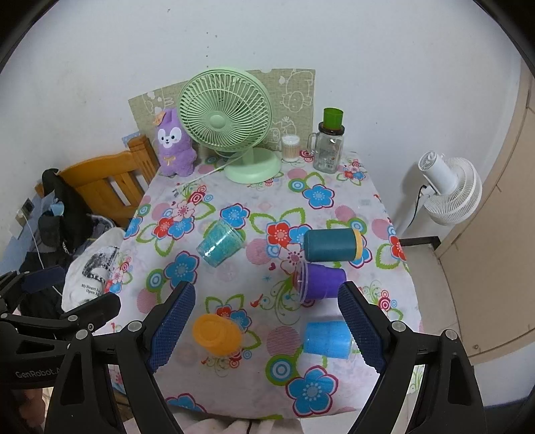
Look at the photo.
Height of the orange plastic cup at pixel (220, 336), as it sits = 8.1 cm
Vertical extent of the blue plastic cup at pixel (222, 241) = 6.9 cm
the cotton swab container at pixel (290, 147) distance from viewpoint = 57.8 cm
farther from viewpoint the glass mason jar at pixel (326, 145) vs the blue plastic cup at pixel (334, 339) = the glass mason jar
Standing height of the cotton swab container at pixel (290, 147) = 7.2 cm
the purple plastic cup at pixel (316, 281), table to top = 7.5 cm
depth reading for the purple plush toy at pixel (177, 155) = 56.3 cm
